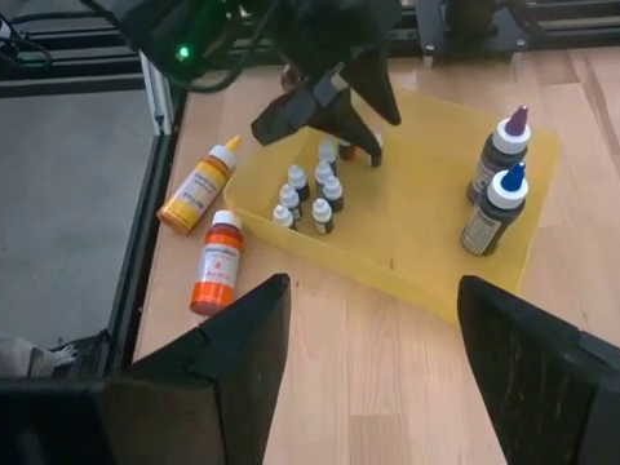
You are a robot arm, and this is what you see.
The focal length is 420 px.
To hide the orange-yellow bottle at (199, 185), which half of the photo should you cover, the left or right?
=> left
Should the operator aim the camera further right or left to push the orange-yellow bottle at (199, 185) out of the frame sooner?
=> right
